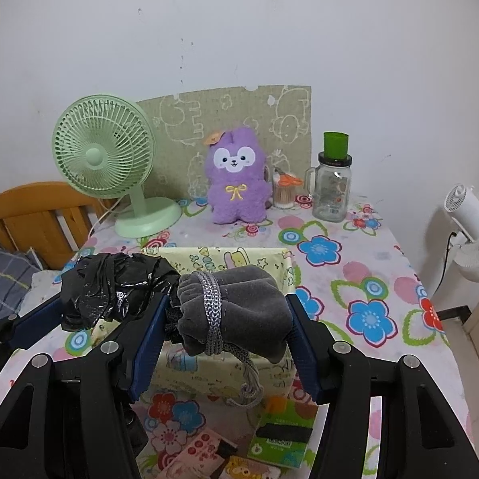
Q1. Going to the purple plush toy after the green fan, would the gripper head left or right?
A1. right

Q2. Which direction, left or right, in the image should the purple plush toy be carried to place it onto the green fan?
A2. left

